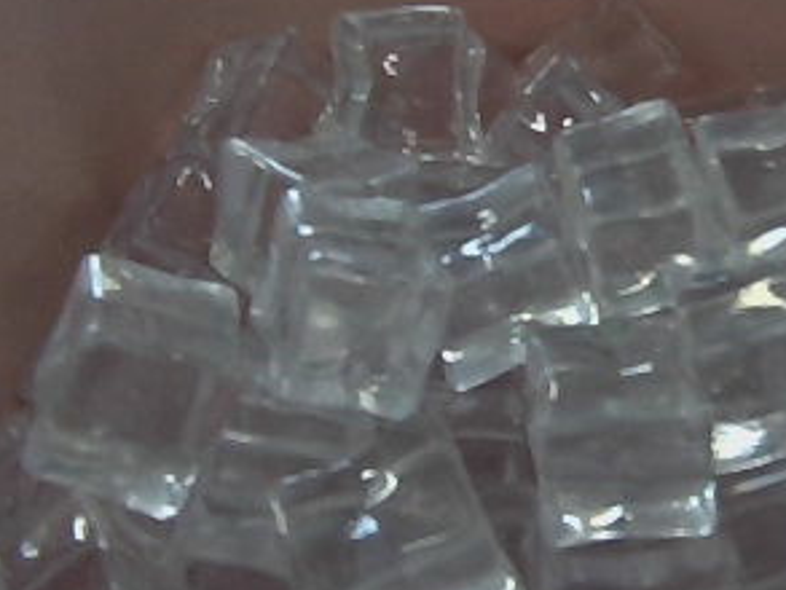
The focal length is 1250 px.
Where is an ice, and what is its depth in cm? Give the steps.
Pixel: (138, 360)
Edges: (44, 350), (216, 411)
Apparent span = √((216 - 44)² + (411 - 350)²) = 182 px
True span ≈ 2.3 cm
Distance from the camera = focal length · true span / apparent span = 1250 · 2.3 / 182 = 15.8 cm
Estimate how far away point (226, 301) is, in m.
0.176
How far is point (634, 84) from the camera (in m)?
0.235
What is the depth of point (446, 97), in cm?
21.3
